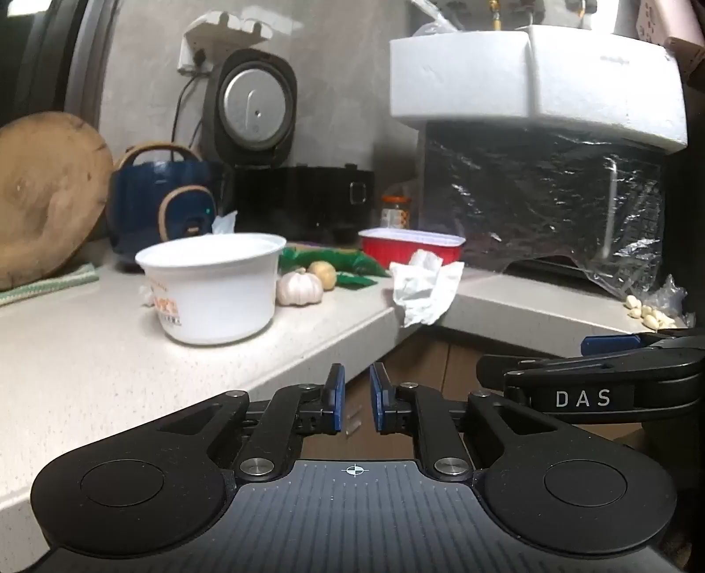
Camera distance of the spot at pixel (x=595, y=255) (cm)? 41.5 cm
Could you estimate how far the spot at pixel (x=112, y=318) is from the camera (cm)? 30.5 cm
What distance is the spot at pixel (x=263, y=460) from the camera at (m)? 0.060 m
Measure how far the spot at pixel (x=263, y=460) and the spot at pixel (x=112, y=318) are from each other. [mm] 357 mm
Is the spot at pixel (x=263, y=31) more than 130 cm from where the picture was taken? No
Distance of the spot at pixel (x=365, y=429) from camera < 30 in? Yes
